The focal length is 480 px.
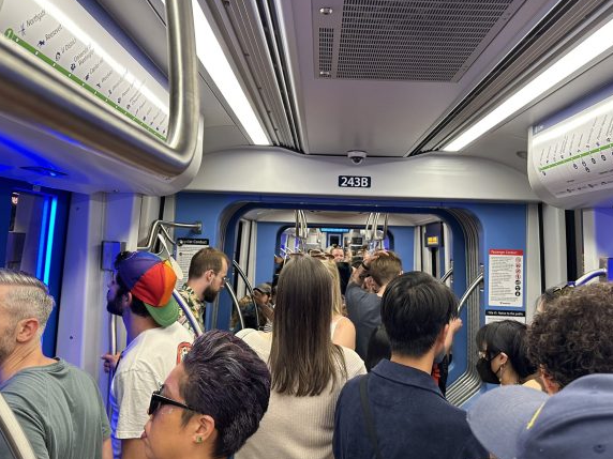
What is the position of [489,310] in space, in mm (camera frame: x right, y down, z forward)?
(1643, 732, 4220)

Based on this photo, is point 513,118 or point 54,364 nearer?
point 54,364

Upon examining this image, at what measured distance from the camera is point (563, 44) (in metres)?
1.89

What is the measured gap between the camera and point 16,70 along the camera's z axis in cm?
36

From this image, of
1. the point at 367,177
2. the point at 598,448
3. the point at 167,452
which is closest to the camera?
the point at 598,448

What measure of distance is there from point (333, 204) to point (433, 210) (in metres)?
1.09

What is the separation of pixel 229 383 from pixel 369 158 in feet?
10.8

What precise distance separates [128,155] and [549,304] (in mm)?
1102

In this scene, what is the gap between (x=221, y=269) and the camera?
135 inches

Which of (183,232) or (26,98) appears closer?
(26,98)

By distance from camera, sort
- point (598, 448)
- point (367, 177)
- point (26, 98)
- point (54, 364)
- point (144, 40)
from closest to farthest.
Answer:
point (26, 98)
point (598, 448)
point (54, 364)
point (144, 40)
point (367, 177)

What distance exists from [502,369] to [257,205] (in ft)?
11.7

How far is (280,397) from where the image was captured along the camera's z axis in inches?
67.5

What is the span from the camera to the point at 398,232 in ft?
30.3

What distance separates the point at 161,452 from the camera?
117 cm

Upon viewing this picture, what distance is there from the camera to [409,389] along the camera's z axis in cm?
144

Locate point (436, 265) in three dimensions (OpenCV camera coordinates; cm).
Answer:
(222, 62, 802)

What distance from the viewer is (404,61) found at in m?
2.11

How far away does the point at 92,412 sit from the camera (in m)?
1.63

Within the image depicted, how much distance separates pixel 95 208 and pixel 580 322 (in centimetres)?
280

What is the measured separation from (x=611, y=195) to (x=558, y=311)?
1738 mm

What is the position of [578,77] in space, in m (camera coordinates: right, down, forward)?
(1.29, -0.72, 2.22)

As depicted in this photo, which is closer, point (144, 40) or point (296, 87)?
point (144, 40)
